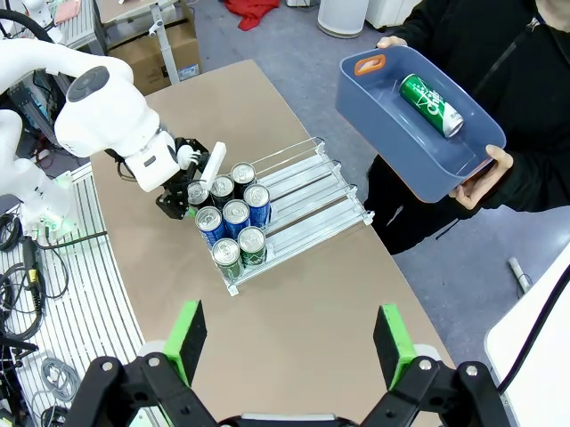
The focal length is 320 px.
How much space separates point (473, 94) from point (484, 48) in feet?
0.342

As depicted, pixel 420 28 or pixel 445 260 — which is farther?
pixel 445 260

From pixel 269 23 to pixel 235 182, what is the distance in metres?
2.365

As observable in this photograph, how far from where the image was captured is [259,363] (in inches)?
24.88

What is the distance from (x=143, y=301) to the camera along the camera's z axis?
67.0cm

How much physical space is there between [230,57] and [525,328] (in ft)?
7.937

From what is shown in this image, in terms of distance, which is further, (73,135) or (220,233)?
(220,233)

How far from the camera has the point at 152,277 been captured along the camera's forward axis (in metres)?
0.692

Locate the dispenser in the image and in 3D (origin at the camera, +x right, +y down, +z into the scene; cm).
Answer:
(316,182), at (8.3, -10.1, 79.8)

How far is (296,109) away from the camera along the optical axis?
2023 millimetres

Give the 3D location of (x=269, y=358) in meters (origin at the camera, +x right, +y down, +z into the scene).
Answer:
(-0.030, 0.286, 0.637)

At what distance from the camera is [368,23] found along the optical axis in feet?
8.083

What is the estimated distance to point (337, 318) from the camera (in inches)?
26.54

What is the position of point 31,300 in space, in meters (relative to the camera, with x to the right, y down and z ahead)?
(-0.784, 0.241, 0.757)

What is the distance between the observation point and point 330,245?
740mm

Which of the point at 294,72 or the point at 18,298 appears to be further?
the point at 294,72

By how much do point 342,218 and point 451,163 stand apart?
0.300 metres

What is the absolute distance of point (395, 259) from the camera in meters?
1.703
